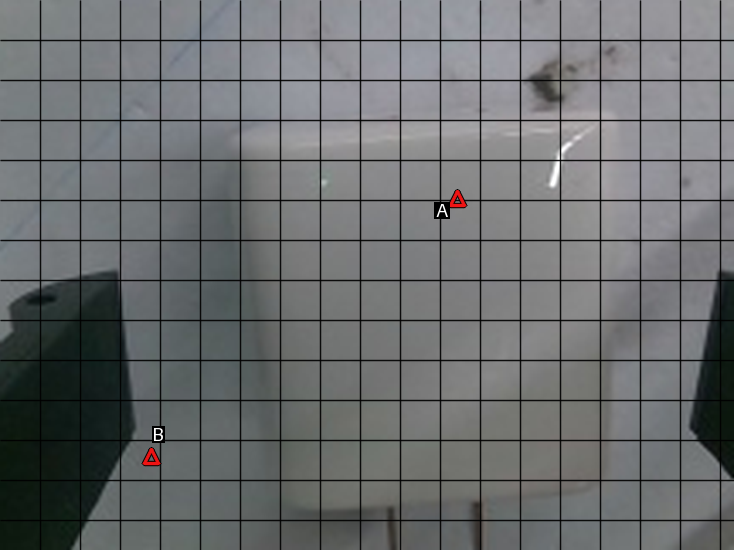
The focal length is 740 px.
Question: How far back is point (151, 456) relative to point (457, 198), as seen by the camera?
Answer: 3.6 centimeters farther.

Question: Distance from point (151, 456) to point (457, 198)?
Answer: That's roughly 7.0 centimeters.

